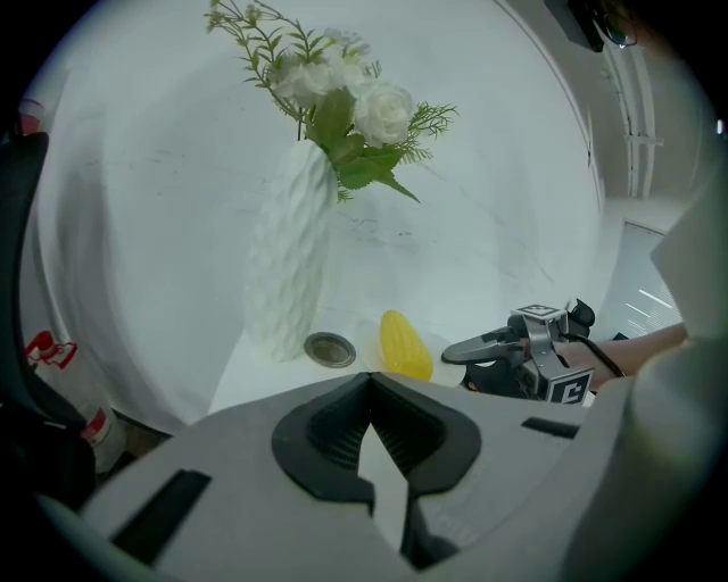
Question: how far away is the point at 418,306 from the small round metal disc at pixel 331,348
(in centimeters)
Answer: Just about 22.8 centimetres.

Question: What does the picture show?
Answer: A wide-angle view over a gripper shows a white textured vase of flowers, a yellow corn-shaped object and a small round disc on a white surface, with another gripper device at the right.

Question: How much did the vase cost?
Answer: I can't tell the vase's price from the photo.

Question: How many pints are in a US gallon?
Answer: There are 8 pints in a US gallon.

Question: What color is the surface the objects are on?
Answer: White

